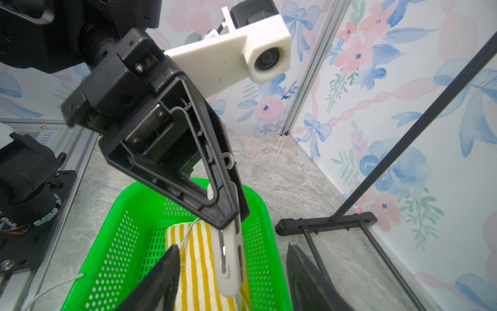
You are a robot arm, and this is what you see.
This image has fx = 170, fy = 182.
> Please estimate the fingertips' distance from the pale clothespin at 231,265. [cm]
Around 0.6 cm
